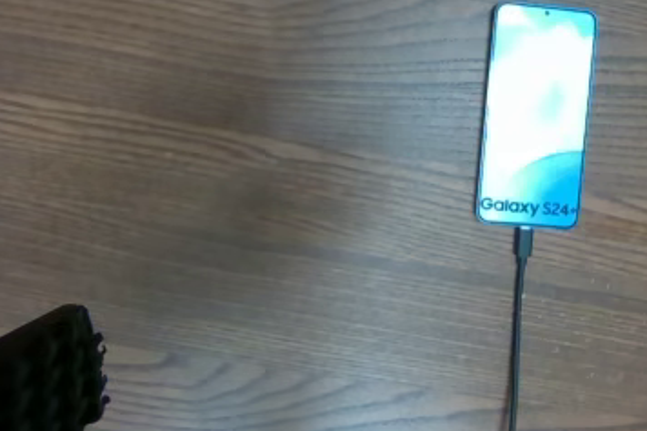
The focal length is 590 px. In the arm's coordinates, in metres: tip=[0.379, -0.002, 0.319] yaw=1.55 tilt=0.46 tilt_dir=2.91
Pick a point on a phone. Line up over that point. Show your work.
Phone: pixel (540, 66)
Going straight down, the gripper lands at: (333, 178)
Offset right in the picture ≈ 0.145 m
Offset up in the picture ≈ 0.081 m
Picture right, in the arm's axes = (cos(yaw), sin(yaw)) = (cos(1.55), sin(1.55)) = (0.021, 1.000)
Picture up, in the arm's axes = (-sin(yaw), cos(yaw)) = (-1.000, 0.021)
Move = offset right × picture right + offset up × picture up = 0.145 × (0.021, 1.000) + 0.081 × (-1.000, 0.021) = (-0.078, 0.147) m
Target = tip + move = (0.379, -0.002) + (-0.078, 0.147) = (0.301, 0.145) m
Length of the move = √((-0.078)² + 0.147²) = 0.166 m
Already lined up (within 0.02 m)? 0.166 ≥ 0.02, so no
